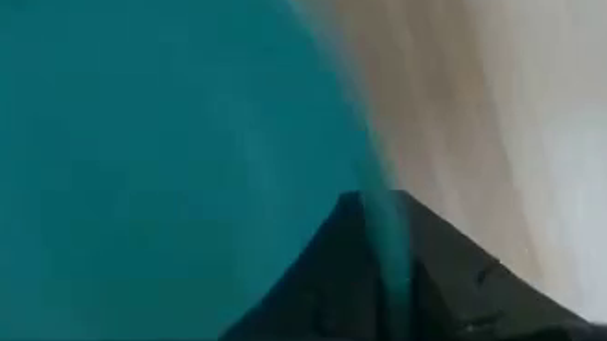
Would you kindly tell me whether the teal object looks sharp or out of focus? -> Out of focus.
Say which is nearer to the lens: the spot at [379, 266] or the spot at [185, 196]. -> The spot at [379, 266]
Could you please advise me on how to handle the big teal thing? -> Approach it slowly and get a clearer view of its edge before gripping it.
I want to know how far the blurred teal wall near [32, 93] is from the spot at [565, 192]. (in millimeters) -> 123 millimeters
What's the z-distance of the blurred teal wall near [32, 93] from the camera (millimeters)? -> 138 millimeters
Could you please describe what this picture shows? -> A large, blurry teal object with a curved edge fills the left side, with a pale brown surface to the right and dark, angular gripper parts at the bottom.
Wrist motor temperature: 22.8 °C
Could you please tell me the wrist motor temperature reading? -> 22.8 °C
